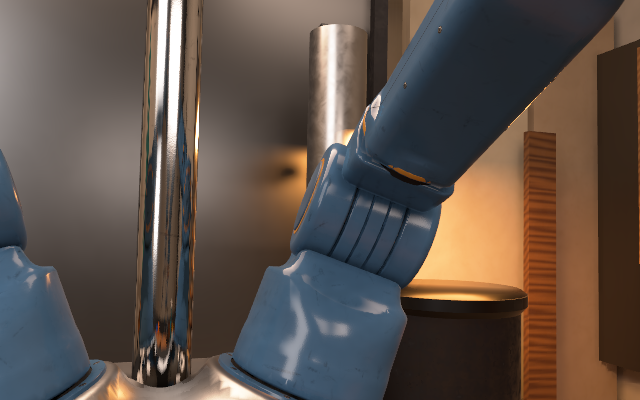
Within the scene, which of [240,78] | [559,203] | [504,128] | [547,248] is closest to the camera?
[504,128]

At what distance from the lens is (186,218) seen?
1.576 ft

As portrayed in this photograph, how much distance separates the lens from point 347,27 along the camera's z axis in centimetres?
228.2

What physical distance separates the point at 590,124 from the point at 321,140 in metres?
2.27

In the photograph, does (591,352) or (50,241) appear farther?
(591,352)

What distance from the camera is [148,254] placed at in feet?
1.54

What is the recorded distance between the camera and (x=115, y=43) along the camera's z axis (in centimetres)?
256.3

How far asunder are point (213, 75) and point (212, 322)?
1237mm

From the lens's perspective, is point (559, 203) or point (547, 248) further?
point (559, 203)

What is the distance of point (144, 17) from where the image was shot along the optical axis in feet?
8.56

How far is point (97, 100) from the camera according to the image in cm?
252.6

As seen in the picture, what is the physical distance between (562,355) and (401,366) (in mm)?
1703

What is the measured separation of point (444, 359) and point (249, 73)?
1.67 m

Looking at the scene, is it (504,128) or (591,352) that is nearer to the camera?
(504,128)

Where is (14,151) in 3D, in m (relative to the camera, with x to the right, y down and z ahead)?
(-1.375, -0.218, 2.407)

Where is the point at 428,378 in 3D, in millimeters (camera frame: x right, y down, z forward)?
(449, 739, 2214)

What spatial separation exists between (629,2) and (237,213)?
3.02 metres

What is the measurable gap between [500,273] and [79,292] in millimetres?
2391

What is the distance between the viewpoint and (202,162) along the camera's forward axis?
266.6cm

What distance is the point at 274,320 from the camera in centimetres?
43.3

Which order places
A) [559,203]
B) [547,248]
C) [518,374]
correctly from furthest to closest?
[559,203]
[547,248]
[518,374]

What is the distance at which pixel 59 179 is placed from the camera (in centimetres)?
246.0

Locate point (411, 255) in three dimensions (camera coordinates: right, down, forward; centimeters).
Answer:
(7.7, 4.7, 45.3)
